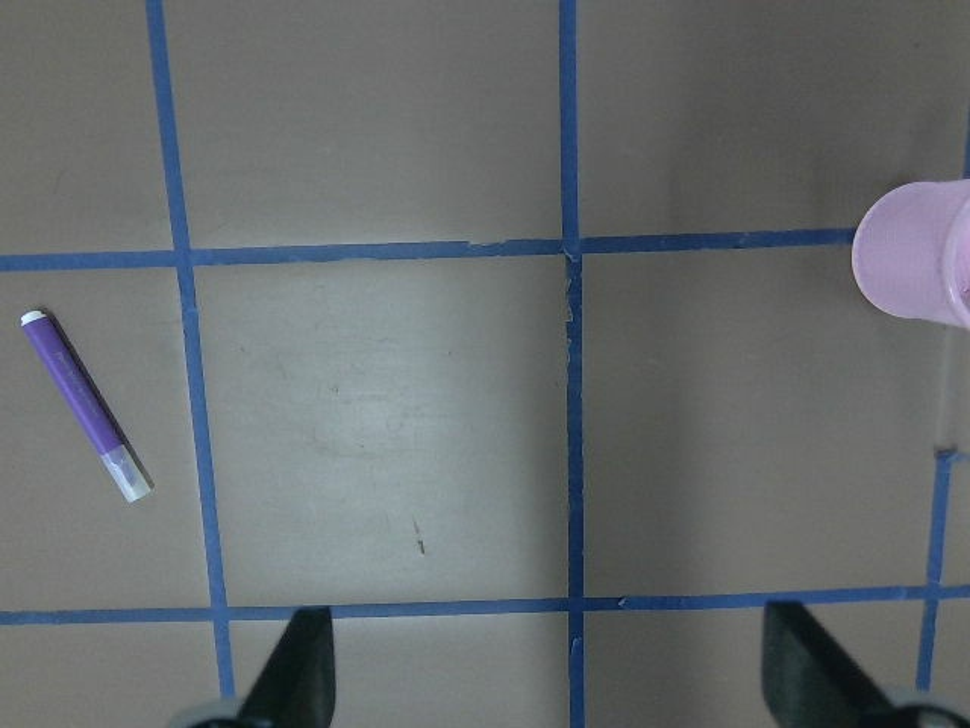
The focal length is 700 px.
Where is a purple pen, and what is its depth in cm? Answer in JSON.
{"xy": [41, 332], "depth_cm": 43.3}
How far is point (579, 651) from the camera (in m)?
0.482
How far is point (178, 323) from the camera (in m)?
0.441
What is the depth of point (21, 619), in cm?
47.9
